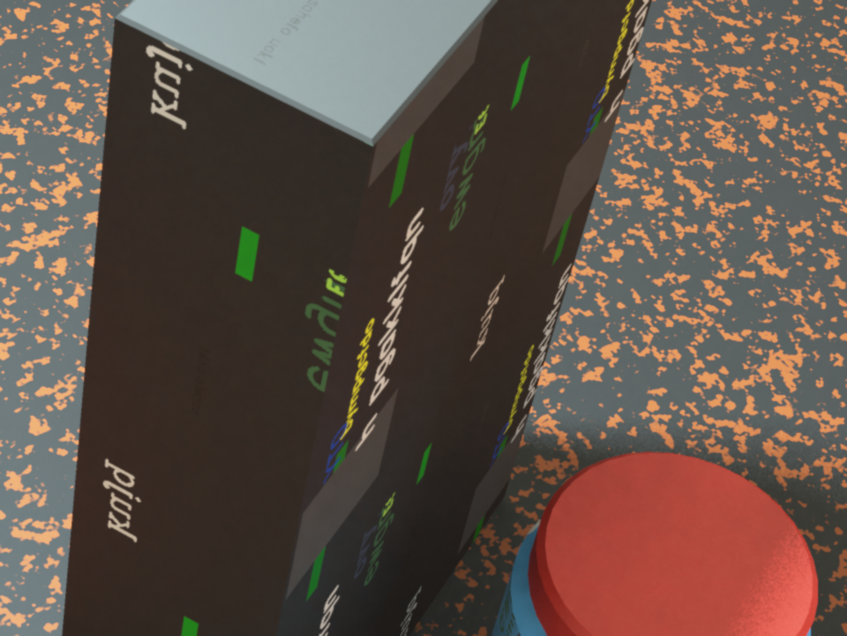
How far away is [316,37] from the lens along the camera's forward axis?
0.473 m

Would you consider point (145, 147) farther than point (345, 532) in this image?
No

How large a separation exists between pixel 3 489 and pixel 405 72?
32.7cm

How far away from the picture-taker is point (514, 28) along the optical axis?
513mm

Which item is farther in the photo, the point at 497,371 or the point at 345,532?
the point at 497,371

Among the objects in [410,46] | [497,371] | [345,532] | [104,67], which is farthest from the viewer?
[104,67]

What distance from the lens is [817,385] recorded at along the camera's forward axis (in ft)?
2.749

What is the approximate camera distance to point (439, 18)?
1.584 ft

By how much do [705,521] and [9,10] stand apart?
1.258ft

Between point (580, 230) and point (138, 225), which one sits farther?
point (580, 230)

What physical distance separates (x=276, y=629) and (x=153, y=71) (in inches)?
6.17

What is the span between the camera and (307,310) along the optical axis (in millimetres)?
496

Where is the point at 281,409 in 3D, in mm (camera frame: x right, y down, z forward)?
(-30, 19, 520)

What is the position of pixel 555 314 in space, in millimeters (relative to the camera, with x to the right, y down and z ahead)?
(38, -1, 715)

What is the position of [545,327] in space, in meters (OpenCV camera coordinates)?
(0.035, 0.003, 0.710)

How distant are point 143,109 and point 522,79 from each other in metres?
0.098

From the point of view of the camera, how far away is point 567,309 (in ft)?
2.767

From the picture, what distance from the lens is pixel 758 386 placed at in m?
0.833

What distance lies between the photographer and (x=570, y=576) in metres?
0.617

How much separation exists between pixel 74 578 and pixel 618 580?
5.33 inches

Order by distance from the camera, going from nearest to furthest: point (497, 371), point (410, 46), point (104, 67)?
point (410, 46), point (497, 371), point (104, 67)

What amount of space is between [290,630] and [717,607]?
4.33 inches

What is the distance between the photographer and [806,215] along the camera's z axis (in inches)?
35.17
